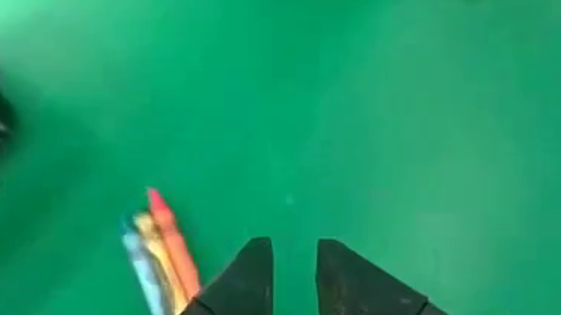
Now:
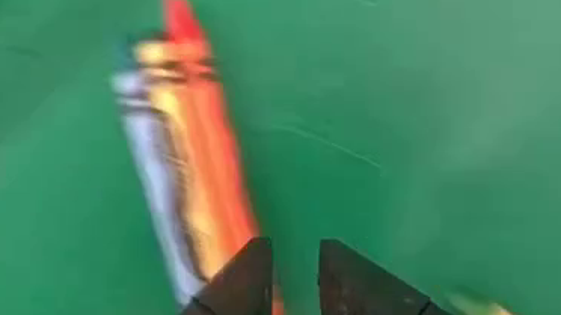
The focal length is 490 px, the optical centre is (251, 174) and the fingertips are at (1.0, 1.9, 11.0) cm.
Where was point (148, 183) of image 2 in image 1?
[147, 295]
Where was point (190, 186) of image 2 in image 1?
[172, 296]
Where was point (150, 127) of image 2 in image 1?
[146, 264]
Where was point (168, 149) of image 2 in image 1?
[157, 277]
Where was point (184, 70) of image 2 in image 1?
[162, 230]
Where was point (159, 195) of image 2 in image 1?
[154, 304]
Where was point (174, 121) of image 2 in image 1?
[159, 260]
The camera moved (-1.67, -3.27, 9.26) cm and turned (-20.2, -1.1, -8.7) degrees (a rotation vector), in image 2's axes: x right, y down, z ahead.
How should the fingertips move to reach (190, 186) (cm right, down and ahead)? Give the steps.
In image 1: (172, 296)
Lens distortion: small
With the camera's turn undone = (172, 296) rotated by (20.2, 1.1, 8.7) degrees = (179, 109)
Parallax in y = 109 - 186 = -77 px
Pixels from centre = 109 - 174 = -65 px
Depth = (focal length * move down - pixels from centre * move ahead) / parallax = (490 * (-3.27) - (-65) * 9.26) / (-77) = (-1602.3 - (-601.9)) / (-77) = -1000.4 / (-77) = 13.0 cm
Right of the camera = (x - centre x) * depth / focal length = (190 - 251) * 13.0 / 490 = -1.6 cm
Down from the camera = (y - centre y) * depth / focal length = (186 - 174) * 13.0 / 490 = 0.3 cm
From the fingertips = (right, down, depth) - fingertips = (-1.6, 0.3, 13.0) - (1.0, 1.9, 11.0) = (-2.6, -1.6, 2.0) cm
Between the fingers? no
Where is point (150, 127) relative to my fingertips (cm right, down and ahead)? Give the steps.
In image 1: (146, 264)
Lens distortion: small
With the camera's turn undone = (146, 264) rotated by (20.2, 1.1, 8.7) degrees = (156, 74)
Parallax in y = 74 - 127 = -53 px
Pixels from centre = 74 - 174 = -100 px
Depth = (focal length * move down - pixels from centre * move ahead) / parallax = (490 * (-3.27) - (-100) * 9.26) / (-53) = (-1602.3 - (-926)) / (-53) = -676.3 / (-53) = 12.8 cm
Right of the camera = (x - centre x) * depth / focal length = (150 - 251) * 12.8 / 490 = -2.6 cm
Down from the camera = (y - centre y) * depth / focal length = (127 - 174) * 12.8 / 490 = -1.2 cm
From the fingertips = (right, down, depth) - fingertips = (-2.6, -1.2, 12.8) - (1.0, 1.9, 11.0) = (-3.6, -3.1, 1.8) cm
Between the fingers? no
